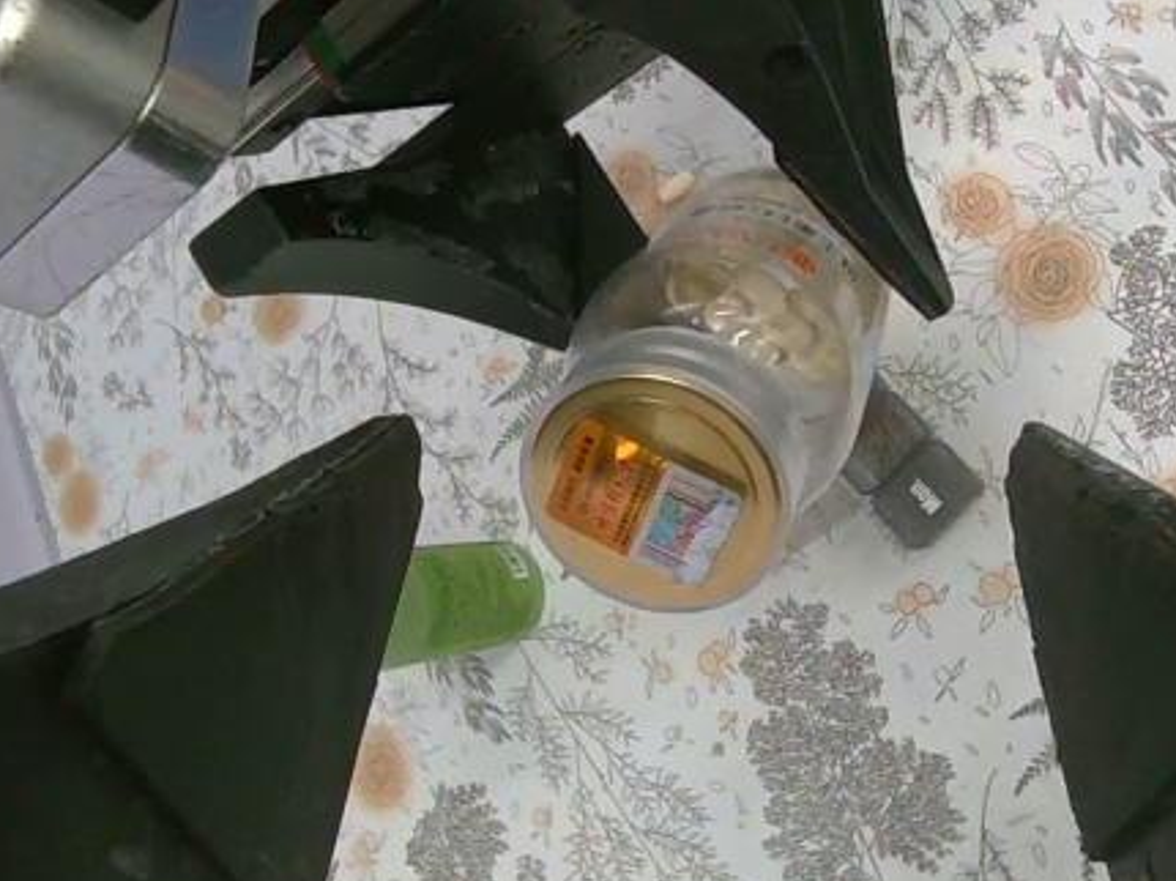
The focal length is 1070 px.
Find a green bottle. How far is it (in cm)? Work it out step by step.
Pixel: (471, 597)
Edge pixels: (448, 546), (470, 653)
Size in pixels = √((470 − 448)² + (653 − 546)²) = 109 px
True size ≈ 4.9 cm
Distance from the camera = focal length × true size ÷ size in pixels = 1070 × 4.9 ÷ 109 = 48.1 cm
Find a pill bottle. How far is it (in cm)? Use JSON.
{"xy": [701, 419], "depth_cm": 14.3}
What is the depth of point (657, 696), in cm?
48.3
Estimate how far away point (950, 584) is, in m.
0.434
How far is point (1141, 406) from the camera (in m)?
0.411
